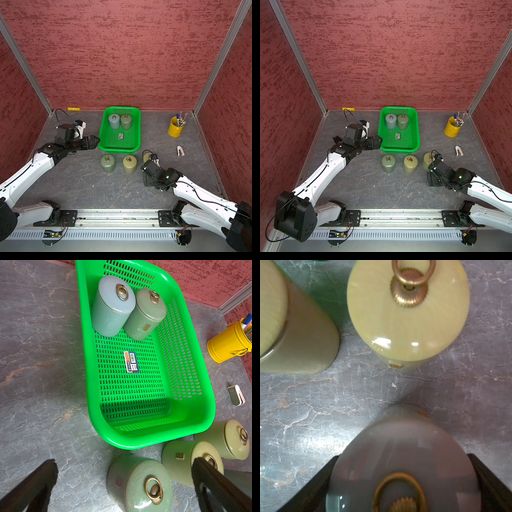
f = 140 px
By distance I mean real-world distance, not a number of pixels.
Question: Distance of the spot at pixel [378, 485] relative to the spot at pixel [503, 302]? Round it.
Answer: 0.23 meters

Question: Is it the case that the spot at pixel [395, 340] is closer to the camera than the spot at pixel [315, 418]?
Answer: yes

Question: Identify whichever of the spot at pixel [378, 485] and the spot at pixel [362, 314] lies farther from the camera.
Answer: the spot at pixel [362, 314]

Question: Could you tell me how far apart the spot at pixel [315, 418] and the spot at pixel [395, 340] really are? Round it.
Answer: 0.15 meters

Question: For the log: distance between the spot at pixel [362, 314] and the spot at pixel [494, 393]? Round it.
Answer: 0.18 meters

